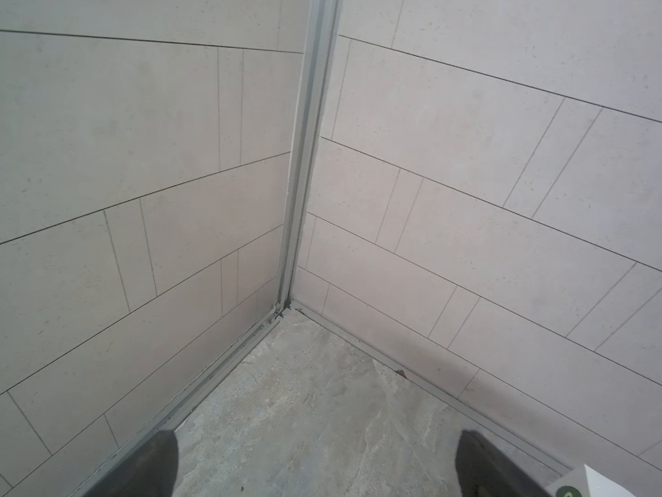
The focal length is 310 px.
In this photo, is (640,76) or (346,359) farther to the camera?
(346,359)

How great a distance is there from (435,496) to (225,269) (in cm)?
43.2

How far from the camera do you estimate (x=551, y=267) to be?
0.440m

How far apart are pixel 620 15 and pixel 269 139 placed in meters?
0.394

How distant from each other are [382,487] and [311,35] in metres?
0.581

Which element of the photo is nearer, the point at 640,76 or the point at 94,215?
the point at 94,215

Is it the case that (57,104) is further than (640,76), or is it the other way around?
(640,76)

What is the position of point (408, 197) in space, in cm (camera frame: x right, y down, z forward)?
(11.9, -7.2, 49.9)

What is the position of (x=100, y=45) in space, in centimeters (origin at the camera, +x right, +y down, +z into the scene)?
(-16.6, -13.6, 22.2)

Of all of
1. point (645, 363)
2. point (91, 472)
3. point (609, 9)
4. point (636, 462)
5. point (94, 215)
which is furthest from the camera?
point (636, 462)

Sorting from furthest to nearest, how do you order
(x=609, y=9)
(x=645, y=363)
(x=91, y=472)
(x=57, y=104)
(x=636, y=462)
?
(x=636, y=462) → (x=645, y=363) → (x=91, y=472) → (x=609, y=9) → (x=57, y=104)

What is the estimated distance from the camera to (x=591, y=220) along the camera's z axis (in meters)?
0.402

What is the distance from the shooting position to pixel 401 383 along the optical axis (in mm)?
562

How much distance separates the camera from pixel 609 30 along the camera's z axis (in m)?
0.340

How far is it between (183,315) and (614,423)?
2.144ft

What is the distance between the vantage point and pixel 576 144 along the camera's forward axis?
1.259ft

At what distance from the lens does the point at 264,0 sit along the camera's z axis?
333 millimetres

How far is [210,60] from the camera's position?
304 millimetres

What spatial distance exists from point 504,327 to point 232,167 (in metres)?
0.467

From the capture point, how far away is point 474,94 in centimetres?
41.1

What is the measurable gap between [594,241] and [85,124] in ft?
1.817

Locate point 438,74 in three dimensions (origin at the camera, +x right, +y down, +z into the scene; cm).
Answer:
(13.8, -20.8, 42.1)

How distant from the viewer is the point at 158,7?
0.246 metres
